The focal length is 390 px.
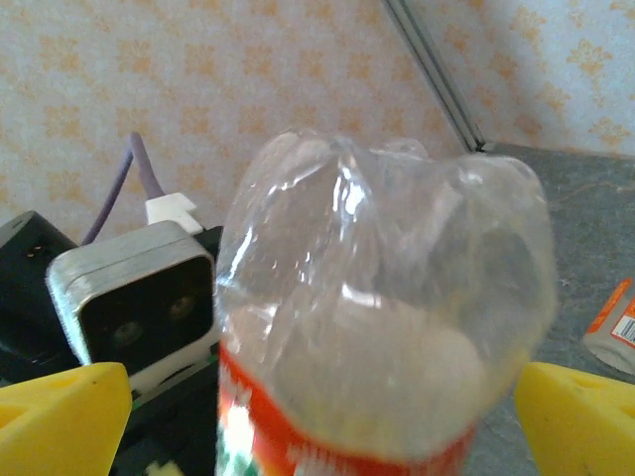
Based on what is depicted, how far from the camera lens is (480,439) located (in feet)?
1.423

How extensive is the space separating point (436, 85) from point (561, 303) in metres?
0.476

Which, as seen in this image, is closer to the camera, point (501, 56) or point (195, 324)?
point (195, 324)

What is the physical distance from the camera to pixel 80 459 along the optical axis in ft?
0.249

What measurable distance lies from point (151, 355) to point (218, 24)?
0.608 m

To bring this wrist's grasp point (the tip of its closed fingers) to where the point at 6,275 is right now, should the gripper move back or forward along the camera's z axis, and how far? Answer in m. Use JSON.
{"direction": "forward", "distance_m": 0.066}

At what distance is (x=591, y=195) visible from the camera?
0.551 m

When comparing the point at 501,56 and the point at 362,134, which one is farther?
the point at 362,134

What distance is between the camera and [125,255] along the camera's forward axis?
0.380 feet

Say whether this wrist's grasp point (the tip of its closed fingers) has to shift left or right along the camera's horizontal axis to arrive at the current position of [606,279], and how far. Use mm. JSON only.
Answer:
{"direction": "right", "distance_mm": 344}

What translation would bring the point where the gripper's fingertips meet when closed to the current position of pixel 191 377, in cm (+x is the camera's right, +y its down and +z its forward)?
(-5.0, 1.9, 5.3)

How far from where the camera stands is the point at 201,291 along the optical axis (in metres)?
0.132

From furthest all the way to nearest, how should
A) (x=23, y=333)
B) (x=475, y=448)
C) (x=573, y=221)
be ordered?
(x=573, y=221) → (x=475, y=448) → (x=23, y=333)

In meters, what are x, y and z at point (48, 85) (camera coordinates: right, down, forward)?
(-0.388, -0.212, 0.545)

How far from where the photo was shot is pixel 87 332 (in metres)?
0.106

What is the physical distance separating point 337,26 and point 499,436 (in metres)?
0.656

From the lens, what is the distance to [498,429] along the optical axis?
42.8 centimetres

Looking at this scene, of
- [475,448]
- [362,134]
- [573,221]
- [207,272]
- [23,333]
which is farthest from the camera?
[362,134]

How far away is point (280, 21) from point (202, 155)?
25.5 cm

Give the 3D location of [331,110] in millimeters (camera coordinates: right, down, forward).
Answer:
(19, -229, 713)

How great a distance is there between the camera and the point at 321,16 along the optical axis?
25.78 inches

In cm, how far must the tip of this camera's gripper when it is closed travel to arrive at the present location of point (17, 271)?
14.7

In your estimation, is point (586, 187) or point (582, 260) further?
point (586, 187)

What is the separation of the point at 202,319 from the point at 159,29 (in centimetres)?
58.4

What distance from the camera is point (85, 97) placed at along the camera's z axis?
56.6 centimetres

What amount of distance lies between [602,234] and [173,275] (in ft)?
1.853

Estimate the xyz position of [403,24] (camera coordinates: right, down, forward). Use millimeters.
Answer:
(147, -378, 691)
